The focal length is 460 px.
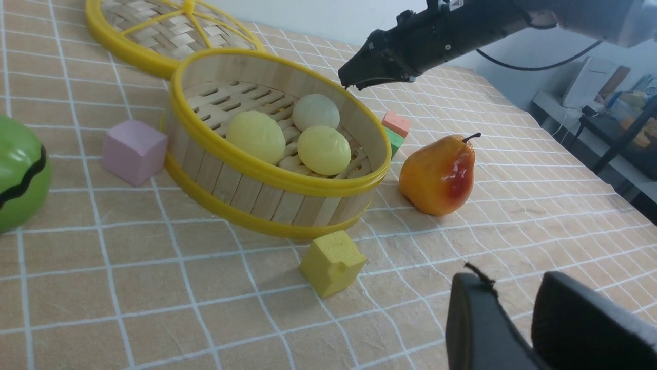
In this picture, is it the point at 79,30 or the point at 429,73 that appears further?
the point at 429,73

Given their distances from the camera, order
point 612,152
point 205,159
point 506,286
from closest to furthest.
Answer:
point 205,159 → point 506,286 → point 612,152

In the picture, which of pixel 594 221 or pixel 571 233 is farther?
pixel 594 221

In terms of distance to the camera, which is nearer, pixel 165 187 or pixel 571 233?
pixel 165 187

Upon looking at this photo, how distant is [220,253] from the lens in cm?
36.0

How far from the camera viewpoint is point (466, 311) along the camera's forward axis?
0.099 m

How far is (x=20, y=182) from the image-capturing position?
26.6 centimetres

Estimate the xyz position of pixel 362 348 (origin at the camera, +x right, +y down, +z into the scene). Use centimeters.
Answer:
(2.3, 11.8, 34.7)

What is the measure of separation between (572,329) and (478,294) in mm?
20

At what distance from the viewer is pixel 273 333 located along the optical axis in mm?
324

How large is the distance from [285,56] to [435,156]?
1.050 ft

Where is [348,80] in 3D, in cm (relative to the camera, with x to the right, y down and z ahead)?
(2.2, -13.2, 55.4)

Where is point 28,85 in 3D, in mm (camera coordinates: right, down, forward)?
(-269, -94, 414)

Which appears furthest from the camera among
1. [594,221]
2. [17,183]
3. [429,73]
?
[429,73]

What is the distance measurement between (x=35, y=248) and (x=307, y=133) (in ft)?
0.810

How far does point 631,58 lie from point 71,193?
151.6 centimetres

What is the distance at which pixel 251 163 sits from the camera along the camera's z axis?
1.182 feet

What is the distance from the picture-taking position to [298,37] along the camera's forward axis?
31.39 inches

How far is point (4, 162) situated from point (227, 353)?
0.560ft

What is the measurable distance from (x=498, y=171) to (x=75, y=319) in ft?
2.046

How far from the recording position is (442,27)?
1.562 feet

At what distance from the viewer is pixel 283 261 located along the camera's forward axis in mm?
383

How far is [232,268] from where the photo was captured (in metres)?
0.354
